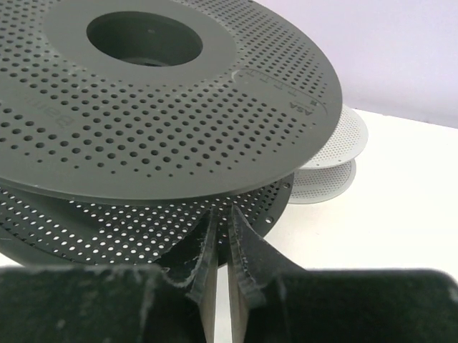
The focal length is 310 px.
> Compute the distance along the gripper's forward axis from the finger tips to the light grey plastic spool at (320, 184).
It's 19cm.
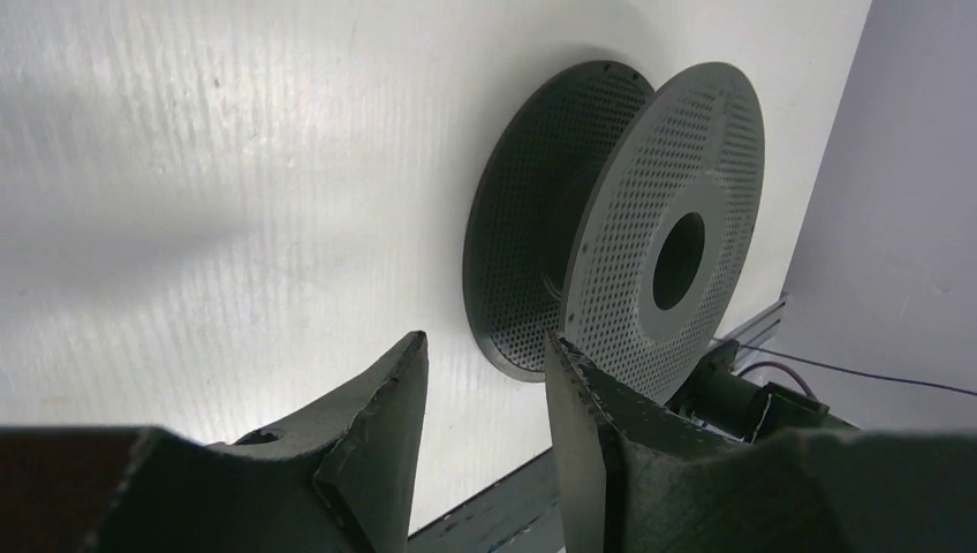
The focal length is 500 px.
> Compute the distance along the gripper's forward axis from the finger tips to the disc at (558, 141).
It's 14cm.
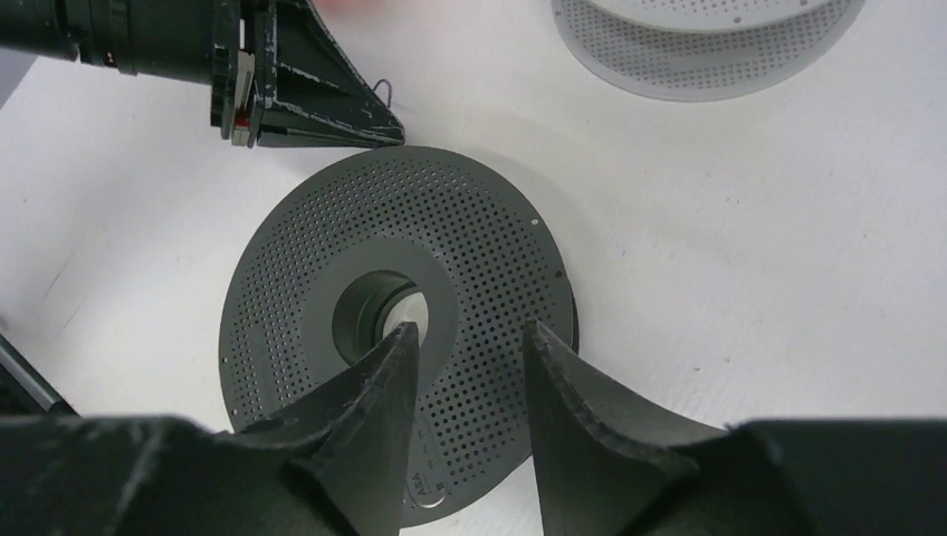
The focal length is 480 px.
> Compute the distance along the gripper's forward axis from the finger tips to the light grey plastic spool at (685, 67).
It's 21cm.
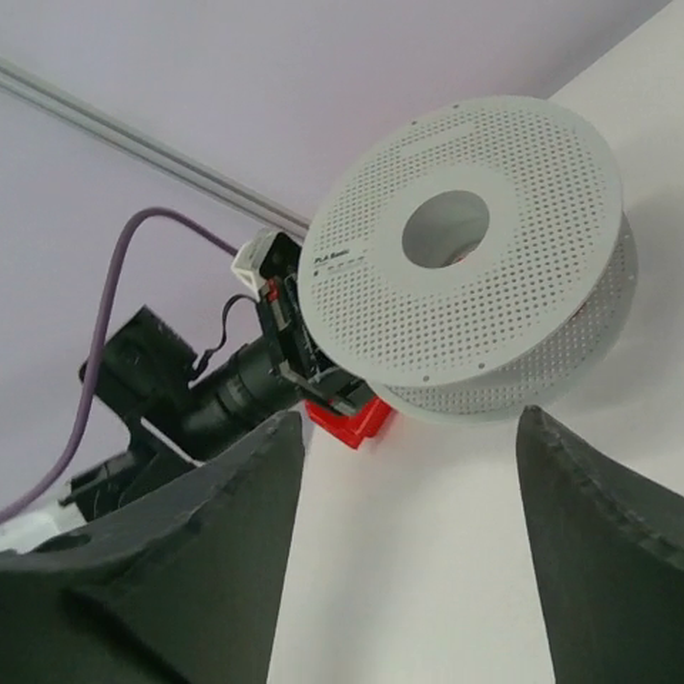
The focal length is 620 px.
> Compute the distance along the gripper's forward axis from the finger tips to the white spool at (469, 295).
It's 15cm.
